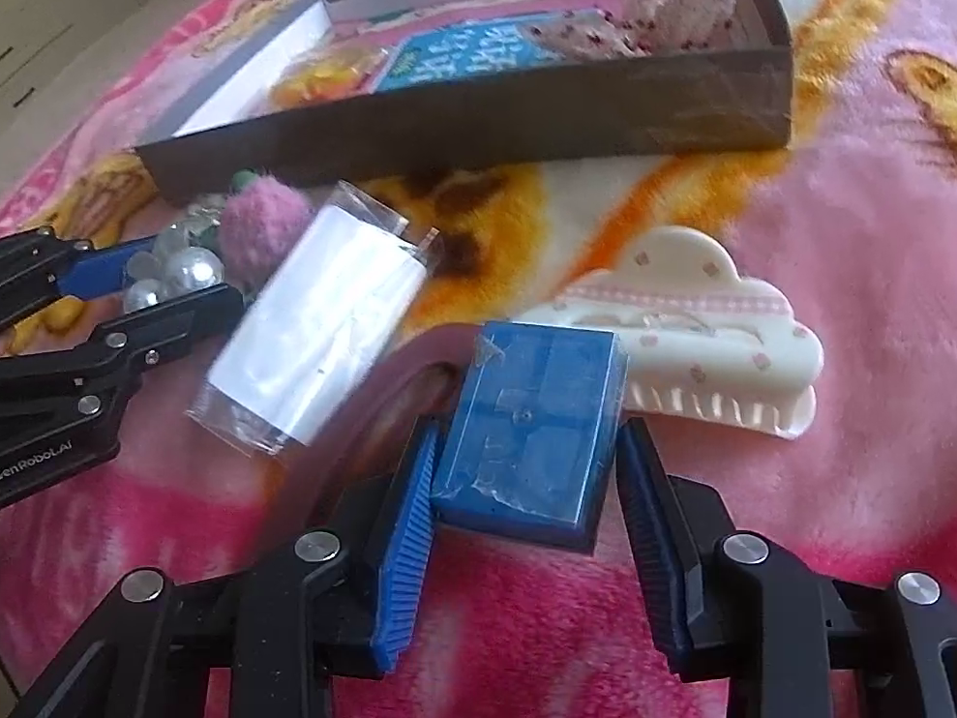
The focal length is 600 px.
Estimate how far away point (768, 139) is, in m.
0.194
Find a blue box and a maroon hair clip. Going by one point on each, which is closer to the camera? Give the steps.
Blue box: pixel (531, 432), depth: about 10.6 cm
Maroon hair clip: pixel (381, 407), depth: about 14.8 cm
Comparison: 10.6 < 14.8
Closer to the camera: blue box
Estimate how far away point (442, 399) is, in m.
0.153
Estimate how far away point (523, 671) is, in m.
0.110
